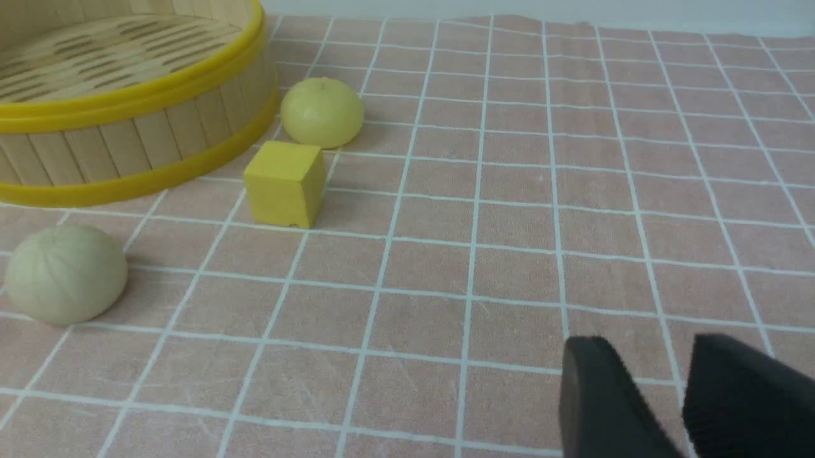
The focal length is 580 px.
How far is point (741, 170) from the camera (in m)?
0.375
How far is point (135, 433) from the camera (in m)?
0.244
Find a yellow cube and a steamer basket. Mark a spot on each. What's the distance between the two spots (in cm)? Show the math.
Yellow cube: pixel (284, 173), depth ≈ 31.4 cm
Steamer basket: pixel (128, 110), depth ≈ 32.2 cm
Difference across the image ≈ 9.5 cm
Depth difference = 32.2 − 31.4 = 0.8 cm
Total distance = √(difference across the image² + depth difference²) = √(9.5² + 0.8²) = 9.5 cm
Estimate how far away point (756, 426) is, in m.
0.093
